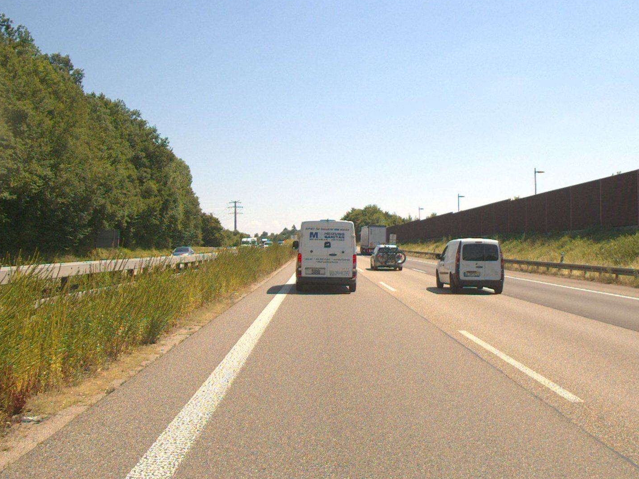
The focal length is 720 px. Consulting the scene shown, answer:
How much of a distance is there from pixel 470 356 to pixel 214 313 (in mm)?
7511

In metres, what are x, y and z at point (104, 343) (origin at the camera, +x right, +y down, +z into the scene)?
(-2.75, 1.27, 9.32)

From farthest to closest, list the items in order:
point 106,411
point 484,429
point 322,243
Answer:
point 322,243, point 106,411, point 484,429

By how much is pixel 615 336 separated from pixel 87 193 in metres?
64.4

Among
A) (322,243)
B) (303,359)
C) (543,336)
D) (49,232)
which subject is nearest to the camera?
(303,359)

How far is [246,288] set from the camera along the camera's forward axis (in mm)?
25262

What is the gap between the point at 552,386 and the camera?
805 centimetres

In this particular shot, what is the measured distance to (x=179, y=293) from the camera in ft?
43.9

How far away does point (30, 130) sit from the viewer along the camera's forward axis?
54.6m

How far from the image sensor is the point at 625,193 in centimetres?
4858

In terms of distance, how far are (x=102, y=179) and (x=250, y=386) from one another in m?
66.6

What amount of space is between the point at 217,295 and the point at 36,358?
12525 millimetres

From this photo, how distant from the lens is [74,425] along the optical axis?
613 cm

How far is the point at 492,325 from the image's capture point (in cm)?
1416

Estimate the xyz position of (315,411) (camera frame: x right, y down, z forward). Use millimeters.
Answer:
(-42, 1521, 6725)

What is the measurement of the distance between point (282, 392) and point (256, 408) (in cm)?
80

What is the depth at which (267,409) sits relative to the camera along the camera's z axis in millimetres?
6737

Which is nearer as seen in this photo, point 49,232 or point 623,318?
point 623,318

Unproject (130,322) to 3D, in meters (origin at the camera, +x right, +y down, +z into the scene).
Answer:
(-2.62, 1.11, 10.15)

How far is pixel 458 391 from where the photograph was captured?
767cm

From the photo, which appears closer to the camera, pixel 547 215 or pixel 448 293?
pixel 448 293

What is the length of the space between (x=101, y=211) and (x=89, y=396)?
74.6 metres
